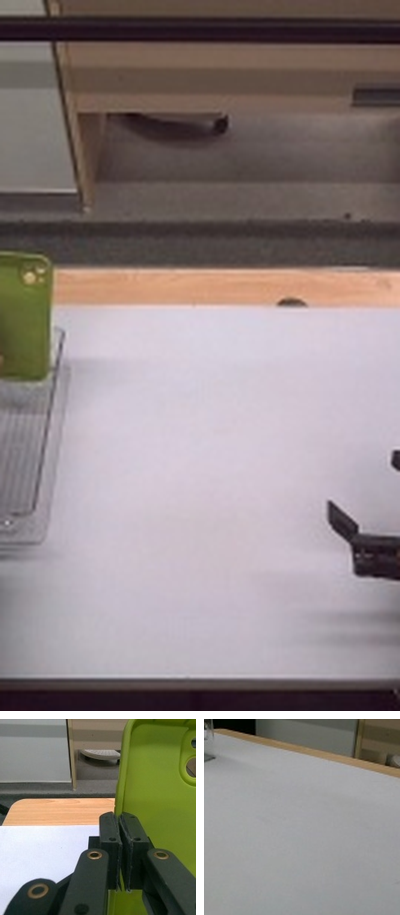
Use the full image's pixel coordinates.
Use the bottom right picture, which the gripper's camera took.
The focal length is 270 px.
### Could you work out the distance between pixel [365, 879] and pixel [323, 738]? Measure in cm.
148.1 cm

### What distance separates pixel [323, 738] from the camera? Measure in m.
1.612 m

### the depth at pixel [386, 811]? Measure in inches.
13.0 in

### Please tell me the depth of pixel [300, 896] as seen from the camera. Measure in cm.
21.0 cm

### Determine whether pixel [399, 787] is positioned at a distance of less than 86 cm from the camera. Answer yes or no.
yes

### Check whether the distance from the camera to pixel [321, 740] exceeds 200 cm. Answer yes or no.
no

